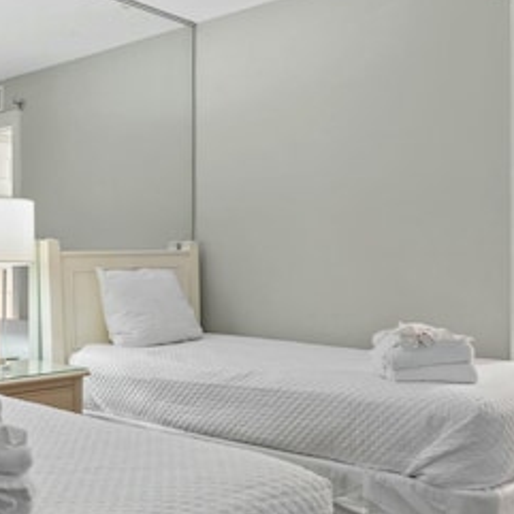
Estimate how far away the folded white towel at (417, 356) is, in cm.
254.7
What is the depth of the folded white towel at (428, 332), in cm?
257.2
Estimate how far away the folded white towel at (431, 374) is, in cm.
251.4
